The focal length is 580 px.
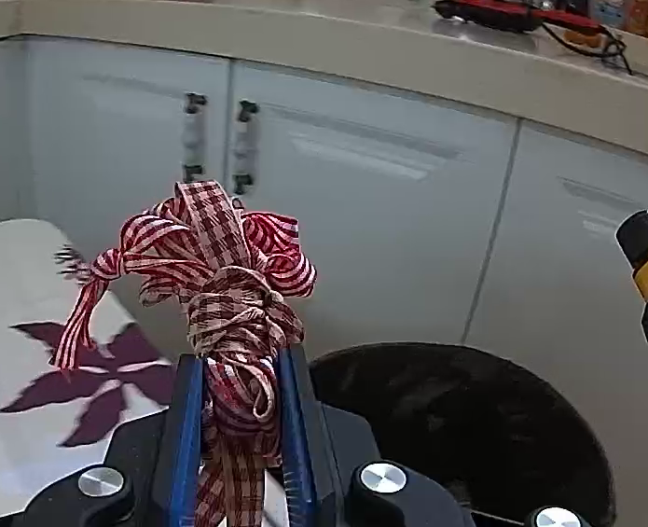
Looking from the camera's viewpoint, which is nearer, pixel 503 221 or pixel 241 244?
pixel 241 244

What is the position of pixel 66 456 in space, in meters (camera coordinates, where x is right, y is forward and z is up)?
(-0.126, 0.255, -0.099)

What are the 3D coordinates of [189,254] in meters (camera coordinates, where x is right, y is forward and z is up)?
(-0.032, 0.133, 0.002)

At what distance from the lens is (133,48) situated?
0.700 metres

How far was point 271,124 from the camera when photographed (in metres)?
0.668

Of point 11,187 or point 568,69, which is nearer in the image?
point 568,69

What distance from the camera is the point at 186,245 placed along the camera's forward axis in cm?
13.3

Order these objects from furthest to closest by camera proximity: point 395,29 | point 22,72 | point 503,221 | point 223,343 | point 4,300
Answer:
point 22,72
point 503,221
point 395,29
point 4,300
point 223,343

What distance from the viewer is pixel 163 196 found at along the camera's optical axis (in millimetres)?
782

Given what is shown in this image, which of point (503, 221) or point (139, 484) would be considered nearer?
point (139, 484)

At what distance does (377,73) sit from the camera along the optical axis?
1.852 ft

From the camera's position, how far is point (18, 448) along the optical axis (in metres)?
0.251

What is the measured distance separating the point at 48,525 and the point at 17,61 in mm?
915

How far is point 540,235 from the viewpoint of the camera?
1.915 ft

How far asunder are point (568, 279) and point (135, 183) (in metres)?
0.595

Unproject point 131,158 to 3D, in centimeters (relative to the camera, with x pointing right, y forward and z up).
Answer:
(-27.3, 77.8, 15.1)

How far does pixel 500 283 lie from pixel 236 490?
55.1 cm

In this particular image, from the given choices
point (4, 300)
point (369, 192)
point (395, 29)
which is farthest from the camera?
point (369, 192)

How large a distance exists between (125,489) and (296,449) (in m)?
0.029

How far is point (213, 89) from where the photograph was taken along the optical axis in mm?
675

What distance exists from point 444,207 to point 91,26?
1.740ft

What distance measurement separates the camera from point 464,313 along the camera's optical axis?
0.659 meters

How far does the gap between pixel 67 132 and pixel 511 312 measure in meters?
0.693
